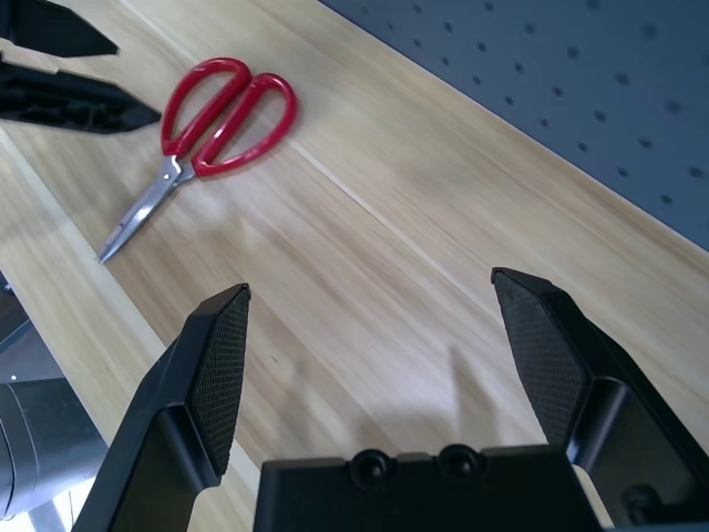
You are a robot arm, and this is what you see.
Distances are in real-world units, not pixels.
**How far do you reckon the spot at [271, 473] is from the spot at [485, 176]? Reply in plain English.**
Around 235 mm, point to point.

**i need the depth for the spot at [356, 369]
Reply in plain English.**
Looks like 231 mm.

**Say which is more distant from the camera: the spot at [300, 365] or the spot at [271, 473]. Reply in plain English.**
It's the spot at [300, 365].

**Report the depth value at the spot at [485, 176]. Reply in plain English.**
Around 262 mm.

